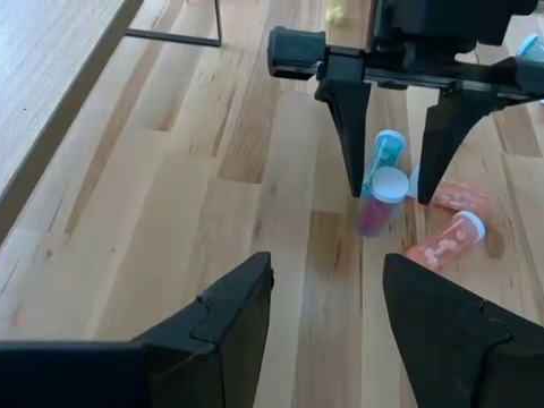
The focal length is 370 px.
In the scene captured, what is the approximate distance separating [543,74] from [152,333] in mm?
269

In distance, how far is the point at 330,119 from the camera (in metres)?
0.356

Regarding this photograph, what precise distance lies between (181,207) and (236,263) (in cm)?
6.7

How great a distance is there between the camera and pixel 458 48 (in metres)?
0.216

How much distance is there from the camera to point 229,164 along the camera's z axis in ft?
1.072

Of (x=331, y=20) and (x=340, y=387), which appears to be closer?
(x=340, y=387)

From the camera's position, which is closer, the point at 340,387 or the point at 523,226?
the point at 340,387

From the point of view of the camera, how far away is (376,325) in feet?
0.840

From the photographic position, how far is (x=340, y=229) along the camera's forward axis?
0.967ft

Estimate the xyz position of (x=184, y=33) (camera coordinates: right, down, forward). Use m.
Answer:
(-0.098, -0.191, 0.420)

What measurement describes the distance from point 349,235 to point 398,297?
0.203 meters

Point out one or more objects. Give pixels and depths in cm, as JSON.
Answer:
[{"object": "upright white-capped pink bottle", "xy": [379, 201], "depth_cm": 25.5}]

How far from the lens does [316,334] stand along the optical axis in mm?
253

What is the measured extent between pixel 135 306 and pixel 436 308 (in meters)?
0.236

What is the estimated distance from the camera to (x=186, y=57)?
400 millimetres

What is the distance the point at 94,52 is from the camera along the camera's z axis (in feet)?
0.591

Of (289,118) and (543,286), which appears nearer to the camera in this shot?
(543,286)

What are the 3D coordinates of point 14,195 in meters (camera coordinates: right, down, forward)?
(-0.094, -0.003, 0.141)
